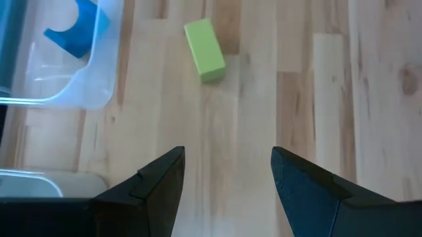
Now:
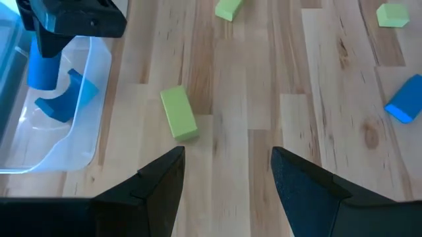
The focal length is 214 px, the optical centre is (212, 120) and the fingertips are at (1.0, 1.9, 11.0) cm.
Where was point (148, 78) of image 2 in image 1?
[168, 12]
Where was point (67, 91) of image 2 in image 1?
[79, 22]
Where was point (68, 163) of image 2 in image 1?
[87, 100]
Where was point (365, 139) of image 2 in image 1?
[403, 84]
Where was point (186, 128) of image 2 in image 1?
[213, 63]
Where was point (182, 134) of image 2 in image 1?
[209, 71]
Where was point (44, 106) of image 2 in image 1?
[55, 37]
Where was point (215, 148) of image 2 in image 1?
[242, 90]
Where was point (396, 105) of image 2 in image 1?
out of view
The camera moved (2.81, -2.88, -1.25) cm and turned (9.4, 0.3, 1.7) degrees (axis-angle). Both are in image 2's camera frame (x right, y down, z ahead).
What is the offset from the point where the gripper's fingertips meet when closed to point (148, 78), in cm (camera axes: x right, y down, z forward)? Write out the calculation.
Same point in image 1: (168, 12)
Lens distortion: small
Corrected for the turn = (168, 12) rotated by (-9.4, -0.3, -1.7) degrees = (167, 54)
Parallax in y = 54 − 78 = -24 px
Pixels from centre = 54 − 120 = -66 px
Depth = (focal length × move down − pixels from centre × move ahead) / parallax = (214 × (-2.88) − (-66) × (-1.25)) / (-24) = (-616.32 − 82.5) / (-24) = -698.82 / (-24) = 29.1 cm
Right of the camera = (x − centre x) × depth / focal length = (148 − 212) × 29.1 / 214 = -8.7 cm
Down from the camera = (y − centre y) × depth / focal length = (78 − 120) × 29.1 / 214 = -5.7 cm
Offset = (right, down, depth) − fingertips = (-8.7, -5.7, 29.1) − (1.0, 1.9, 11.0) = (-9.7, -7.6, 18.1) cm
Between the fingers? no
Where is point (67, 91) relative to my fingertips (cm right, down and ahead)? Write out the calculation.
Same point in image 1: (79, 22)
Lens distortion: small
Corrected for the turn = (79, 22) rotated by (-9.4, -0.3, -1.7) degrees = (83, 65)
Parallax in y = 65 − 91 = -26 px
Pixels from centre = 65 − 120 = -55 px
Depth = (focal length × move down − pixels from centre × move ahead) / parallax = (214 × (-2.88) − (-55) × (-1.25)) / (-26) = (-616.32 − 68.75) / (-26) = -685.07 / (-26) = 26.3 cm
Right of the camera ≈ -18.0 cm
Down from the camera ≈ -3.6 cm
Offset = (right, down, depth) − fingertips = (-18.0, -3.6, 26.3) − (1.0, 1.9, 11.0) = (-19.0, -5.5, 15.3) cm
Between the fingers? no
